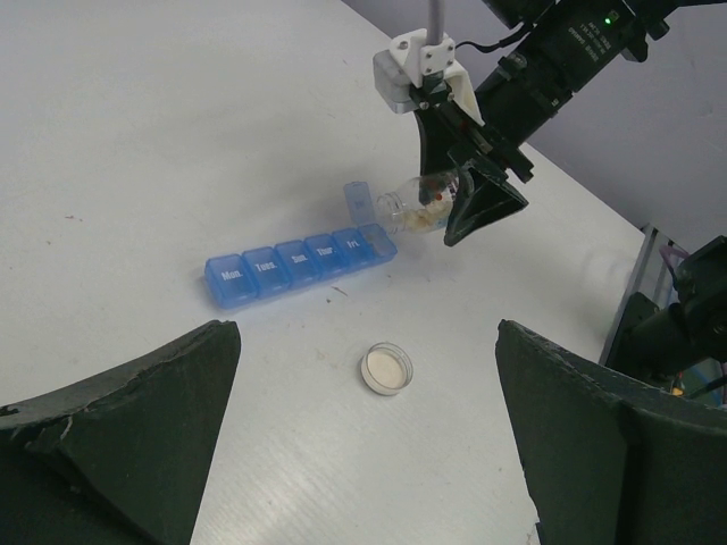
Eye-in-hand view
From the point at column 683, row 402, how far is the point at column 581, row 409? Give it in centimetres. 1.8
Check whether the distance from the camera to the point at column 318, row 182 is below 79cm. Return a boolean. true
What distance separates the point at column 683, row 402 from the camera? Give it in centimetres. 8.2
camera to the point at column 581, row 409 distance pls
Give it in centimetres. 8.8
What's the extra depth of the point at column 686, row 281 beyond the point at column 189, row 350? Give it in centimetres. 31.6
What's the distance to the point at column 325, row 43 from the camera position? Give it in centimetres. 66.2
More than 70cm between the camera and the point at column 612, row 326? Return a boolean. false
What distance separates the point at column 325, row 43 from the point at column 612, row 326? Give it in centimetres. 55.4
